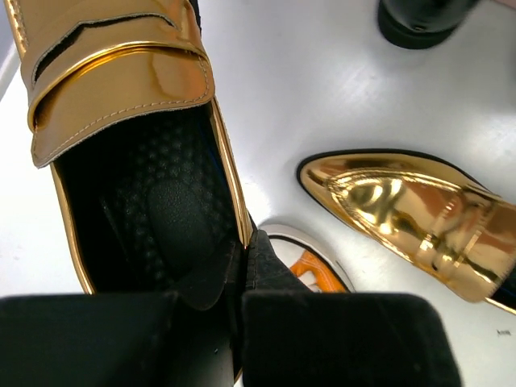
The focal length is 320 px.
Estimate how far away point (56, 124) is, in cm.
11.0
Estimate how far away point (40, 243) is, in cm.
43.9
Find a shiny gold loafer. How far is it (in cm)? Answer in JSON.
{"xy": [413, 201], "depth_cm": 26.9}
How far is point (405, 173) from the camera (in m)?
0.275
